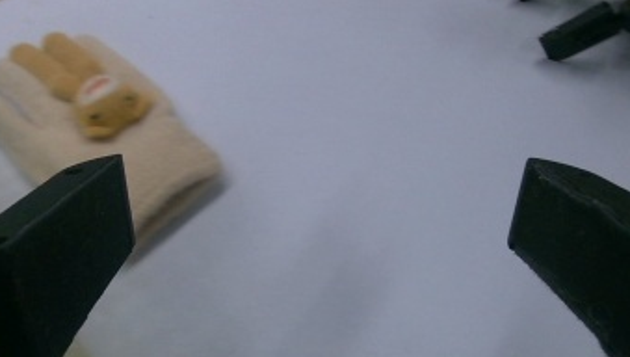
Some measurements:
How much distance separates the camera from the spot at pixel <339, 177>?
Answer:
9.1 inches
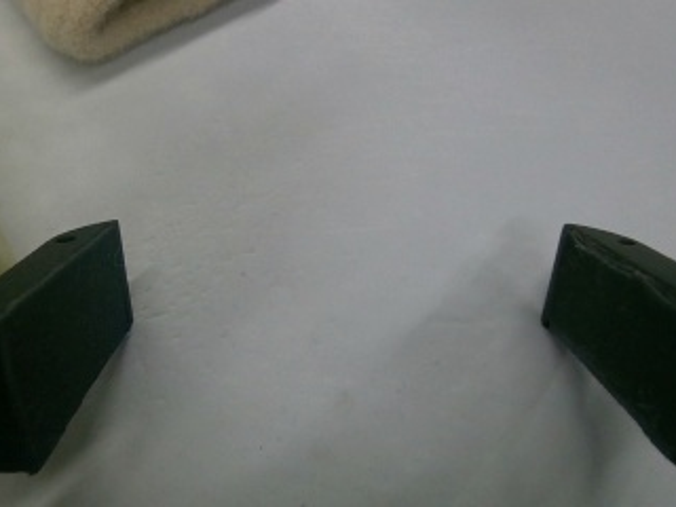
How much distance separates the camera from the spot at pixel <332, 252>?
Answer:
4.2 inches
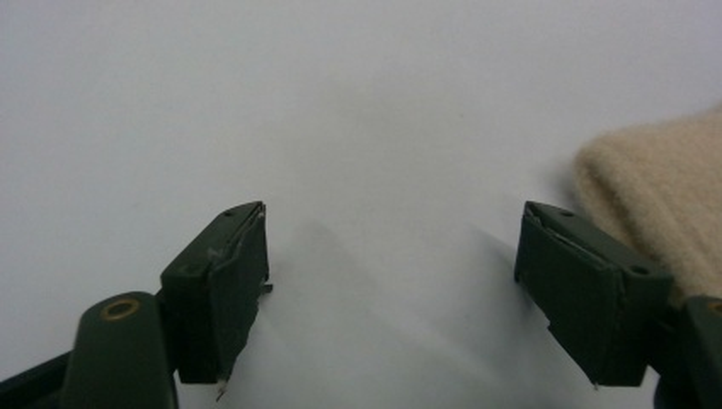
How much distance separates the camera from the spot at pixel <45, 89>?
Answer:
5.8 inches
